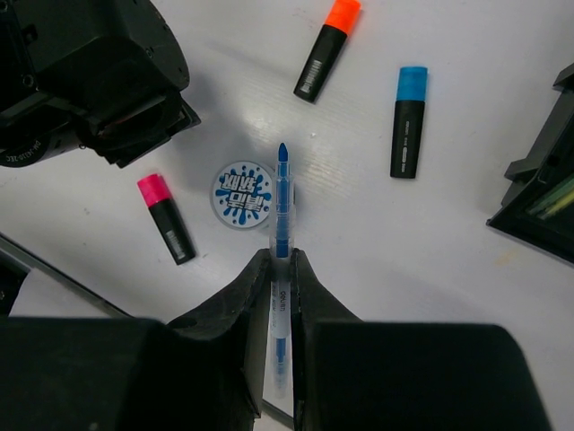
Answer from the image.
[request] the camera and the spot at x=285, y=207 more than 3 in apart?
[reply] Yes.
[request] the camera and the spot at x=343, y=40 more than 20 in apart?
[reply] No.
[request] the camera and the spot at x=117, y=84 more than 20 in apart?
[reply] No.
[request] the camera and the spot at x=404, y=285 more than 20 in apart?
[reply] No.
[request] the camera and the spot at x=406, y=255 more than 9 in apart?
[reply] Yes.
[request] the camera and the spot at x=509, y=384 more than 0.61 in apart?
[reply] Yes.
